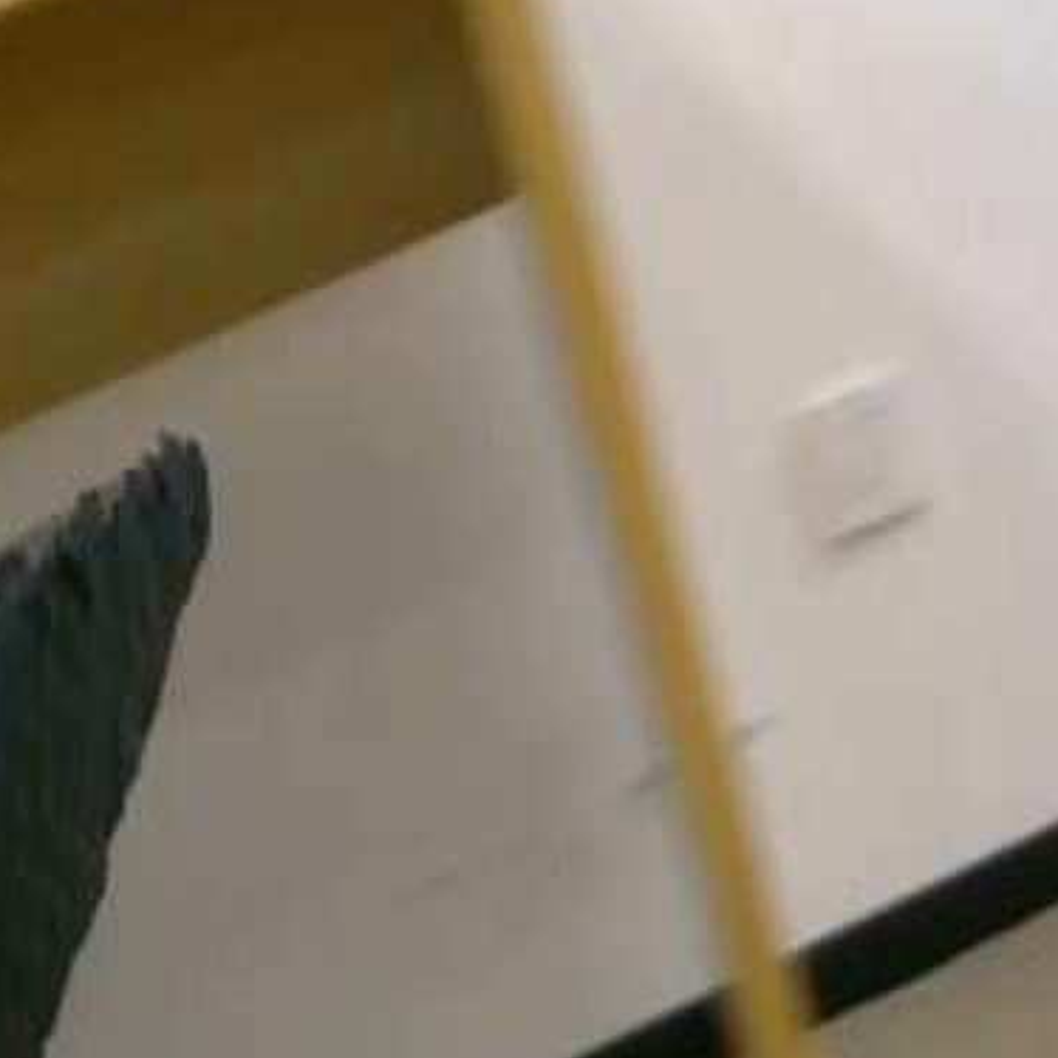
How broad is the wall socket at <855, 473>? 11.0 centimeters
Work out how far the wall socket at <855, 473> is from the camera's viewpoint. 113.3 centimeters
